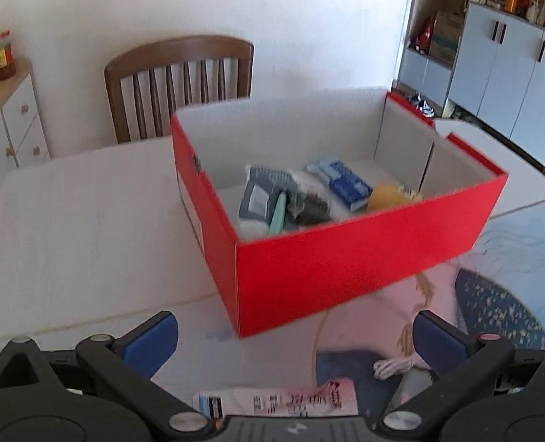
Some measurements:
Prompt: distance pixel (483,308) and pixel (446,28)
[cm] Just the number.
Response: 273.4

Prompt: Please compute the straight-line distance between pixel (494,200) and pixel (479,93). [cm] Just the number.
Response: 239.3

Prompt: From where the camera is, is pixel (164,133) the more distant one compared to pixel (483,308)? Reply YES or NO.
Response: YES.

Prompt: Depth reading at pixel (494,200) (cm)? Just the number.
Response: 31.9

